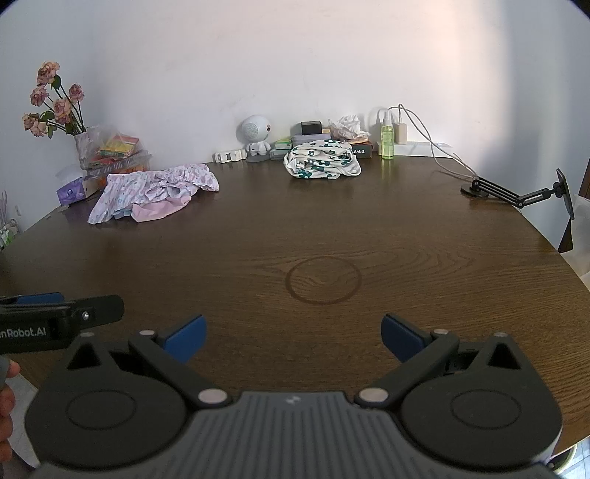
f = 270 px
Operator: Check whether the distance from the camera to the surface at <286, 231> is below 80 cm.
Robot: yes
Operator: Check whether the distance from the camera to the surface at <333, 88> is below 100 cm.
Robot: yes
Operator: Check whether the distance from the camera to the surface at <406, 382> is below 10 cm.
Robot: yes
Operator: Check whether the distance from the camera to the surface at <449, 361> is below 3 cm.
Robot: no
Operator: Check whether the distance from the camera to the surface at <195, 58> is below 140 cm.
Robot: yes
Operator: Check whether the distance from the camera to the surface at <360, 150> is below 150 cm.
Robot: yes
